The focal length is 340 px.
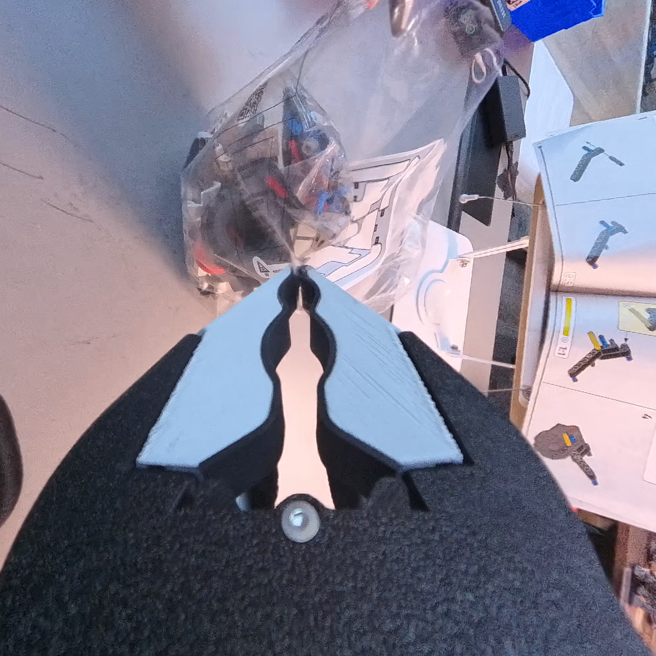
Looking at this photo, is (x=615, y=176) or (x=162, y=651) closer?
(x=162, y=651)

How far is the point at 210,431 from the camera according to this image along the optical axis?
69 mm

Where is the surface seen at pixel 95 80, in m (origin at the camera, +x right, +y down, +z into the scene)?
(-0.180, -0.190, 0.234)

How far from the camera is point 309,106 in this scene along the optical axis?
0.142m

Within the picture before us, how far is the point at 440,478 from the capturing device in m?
0.066

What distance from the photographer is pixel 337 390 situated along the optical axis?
3.17 inches

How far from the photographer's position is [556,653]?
0.148 ft

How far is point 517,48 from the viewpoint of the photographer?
1.974 ft

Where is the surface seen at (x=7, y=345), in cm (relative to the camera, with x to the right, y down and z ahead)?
(-22.5, 1.2, 22.2)

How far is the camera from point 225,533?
52mm

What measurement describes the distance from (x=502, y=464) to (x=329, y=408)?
3.4 cm

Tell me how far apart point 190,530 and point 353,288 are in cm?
13.5

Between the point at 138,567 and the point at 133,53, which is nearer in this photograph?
the point at 138,567

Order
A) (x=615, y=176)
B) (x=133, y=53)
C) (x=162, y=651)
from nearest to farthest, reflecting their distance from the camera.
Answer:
(x=162, y=651), (x=133, y=53), (x=615, y=176)

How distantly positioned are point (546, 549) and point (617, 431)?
1.095 feet

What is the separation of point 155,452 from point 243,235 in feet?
0.435

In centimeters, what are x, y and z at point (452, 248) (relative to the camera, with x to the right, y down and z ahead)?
(18.4, -12.2, 52.1)

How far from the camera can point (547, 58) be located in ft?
3.877

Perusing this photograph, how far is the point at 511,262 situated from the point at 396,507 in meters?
0.854

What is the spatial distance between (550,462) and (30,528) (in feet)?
1.257

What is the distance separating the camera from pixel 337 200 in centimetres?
14.8

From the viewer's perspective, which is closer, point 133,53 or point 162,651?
point 162,651

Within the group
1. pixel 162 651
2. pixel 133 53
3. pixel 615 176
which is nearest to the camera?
pixel 162 651
